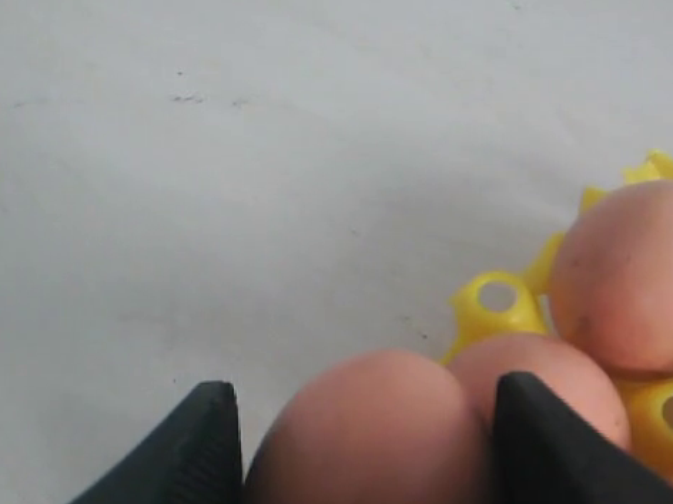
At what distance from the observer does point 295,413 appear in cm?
11.1

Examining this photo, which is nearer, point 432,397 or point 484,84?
point 432,397

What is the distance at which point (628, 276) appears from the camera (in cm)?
14.7

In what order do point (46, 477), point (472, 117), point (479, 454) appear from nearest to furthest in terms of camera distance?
point (479, 454) → point (46, 477) → point (472, 117)

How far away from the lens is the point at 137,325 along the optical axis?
0.813 feet

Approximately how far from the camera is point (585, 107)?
0.875 feet

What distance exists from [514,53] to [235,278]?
0.148 m

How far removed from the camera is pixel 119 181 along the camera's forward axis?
0.287 meters

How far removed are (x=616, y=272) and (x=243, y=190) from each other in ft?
0.525

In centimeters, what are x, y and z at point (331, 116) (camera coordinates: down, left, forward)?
(-5.6, 0.2, 28.7)

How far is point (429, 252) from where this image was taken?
0.798ft

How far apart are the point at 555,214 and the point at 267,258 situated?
0.337 ft

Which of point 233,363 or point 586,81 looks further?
point 586,81

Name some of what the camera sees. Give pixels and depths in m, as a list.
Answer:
- yellow tray (495,303): 0.174 m
- brown egg (367,491): 0.097 m

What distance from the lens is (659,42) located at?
0.916 feet

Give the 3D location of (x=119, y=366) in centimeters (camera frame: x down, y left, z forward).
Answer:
(3.8, 7.3, 24.0)

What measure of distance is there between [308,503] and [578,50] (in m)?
0.242

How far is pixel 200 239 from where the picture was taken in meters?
0.264
